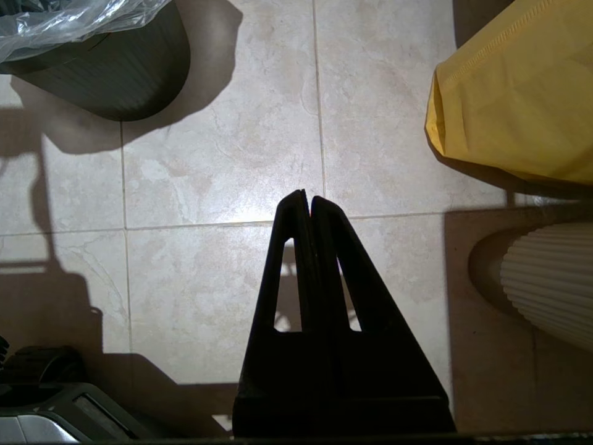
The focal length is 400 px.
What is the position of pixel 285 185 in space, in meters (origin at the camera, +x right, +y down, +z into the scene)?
(-0.017, -0.055, 0.604)

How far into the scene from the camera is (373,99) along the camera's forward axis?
1.978 ft

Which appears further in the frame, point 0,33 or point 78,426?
point 78,426

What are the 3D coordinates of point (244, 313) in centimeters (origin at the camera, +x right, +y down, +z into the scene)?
(-7.8, 13.7, 59.8)

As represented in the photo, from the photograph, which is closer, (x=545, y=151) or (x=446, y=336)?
(x=545, y=151)

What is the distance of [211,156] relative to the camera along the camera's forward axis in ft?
1.971

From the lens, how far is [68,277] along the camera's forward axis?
1.933 feet

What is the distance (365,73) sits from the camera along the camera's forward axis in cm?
60.2

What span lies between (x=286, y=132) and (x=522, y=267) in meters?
0.362

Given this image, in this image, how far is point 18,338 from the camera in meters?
0.585

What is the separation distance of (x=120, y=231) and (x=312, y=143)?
318 mm

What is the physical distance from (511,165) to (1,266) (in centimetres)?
72.7

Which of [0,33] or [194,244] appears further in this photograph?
[194,244]

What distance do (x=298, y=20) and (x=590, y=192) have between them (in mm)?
515

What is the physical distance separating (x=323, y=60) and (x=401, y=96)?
12.8 centimetres

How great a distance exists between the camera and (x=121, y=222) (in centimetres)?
59.4

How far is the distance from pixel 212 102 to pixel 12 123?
309 mm

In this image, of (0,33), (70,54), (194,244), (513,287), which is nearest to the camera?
(0,33)

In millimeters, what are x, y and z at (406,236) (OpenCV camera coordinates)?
(164, 21, 608)

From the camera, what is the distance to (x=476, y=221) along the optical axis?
2.009ft

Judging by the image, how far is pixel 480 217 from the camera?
61.3 centimetres

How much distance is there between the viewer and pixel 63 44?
1.079 ft

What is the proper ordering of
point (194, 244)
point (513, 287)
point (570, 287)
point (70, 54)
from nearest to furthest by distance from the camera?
point (70, 54)
point (570, 287)
point (513, 287)
point (194, 244)
